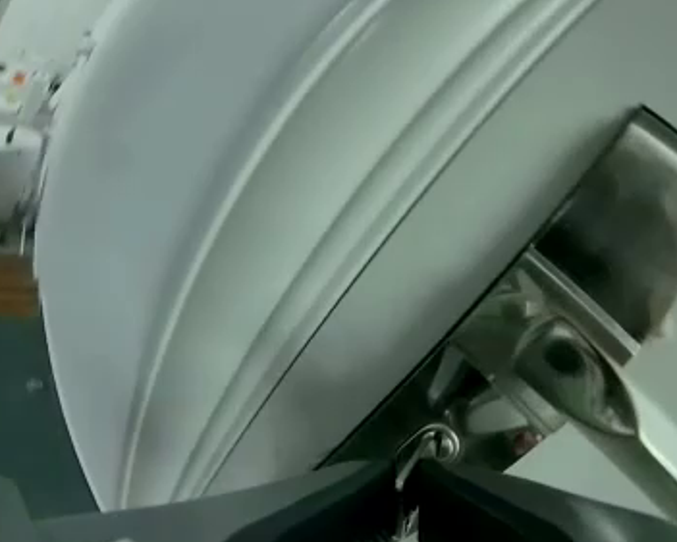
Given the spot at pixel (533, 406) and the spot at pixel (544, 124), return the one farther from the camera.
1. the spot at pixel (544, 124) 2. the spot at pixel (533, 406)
1. the spot at pixel (544, 124)

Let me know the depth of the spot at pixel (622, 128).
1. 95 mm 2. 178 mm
1. 95 mm

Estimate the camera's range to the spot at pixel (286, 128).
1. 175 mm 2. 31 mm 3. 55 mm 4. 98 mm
1. 175 mm

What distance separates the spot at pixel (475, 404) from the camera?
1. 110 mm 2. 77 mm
1. 110 mm

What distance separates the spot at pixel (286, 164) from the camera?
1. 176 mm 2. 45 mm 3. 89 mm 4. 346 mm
1. 176 mm

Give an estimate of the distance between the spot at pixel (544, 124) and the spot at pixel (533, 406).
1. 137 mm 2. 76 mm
1. 137 mm

